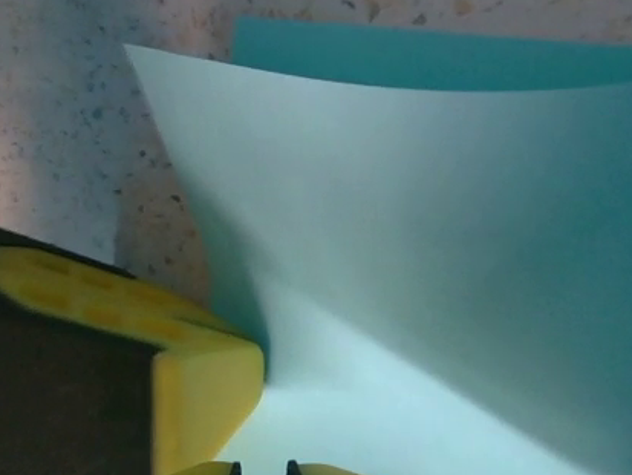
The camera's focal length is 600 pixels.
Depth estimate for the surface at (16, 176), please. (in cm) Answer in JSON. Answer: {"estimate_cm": 17.6}
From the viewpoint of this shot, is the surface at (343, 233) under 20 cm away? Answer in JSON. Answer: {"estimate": true}
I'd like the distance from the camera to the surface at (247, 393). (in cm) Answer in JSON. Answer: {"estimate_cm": 13.2}
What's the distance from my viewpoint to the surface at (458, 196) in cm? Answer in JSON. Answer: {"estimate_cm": 11.0}
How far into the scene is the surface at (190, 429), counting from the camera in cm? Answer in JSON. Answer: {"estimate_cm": 11.1}
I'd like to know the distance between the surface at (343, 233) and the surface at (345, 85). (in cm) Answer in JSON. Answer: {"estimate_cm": 2.9}
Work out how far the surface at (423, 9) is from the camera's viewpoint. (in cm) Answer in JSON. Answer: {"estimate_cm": 11.0}
